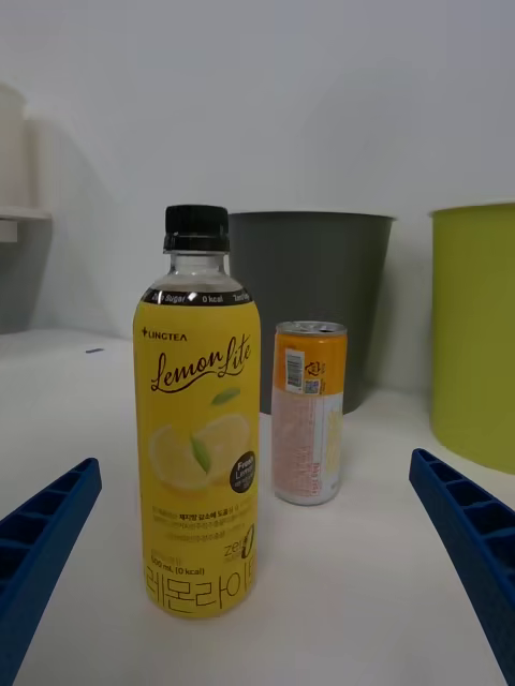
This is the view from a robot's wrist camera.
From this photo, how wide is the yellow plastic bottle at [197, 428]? Around 2.3 inches across.
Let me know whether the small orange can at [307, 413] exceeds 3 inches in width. no
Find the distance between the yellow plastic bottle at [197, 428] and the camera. I'd say 7.5 inches.
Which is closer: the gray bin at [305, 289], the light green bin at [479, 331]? The light green bin is nearer the lens.
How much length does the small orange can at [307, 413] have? Maybe 5.4 inches.
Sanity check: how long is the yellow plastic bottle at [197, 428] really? 8.0 inches end to end.
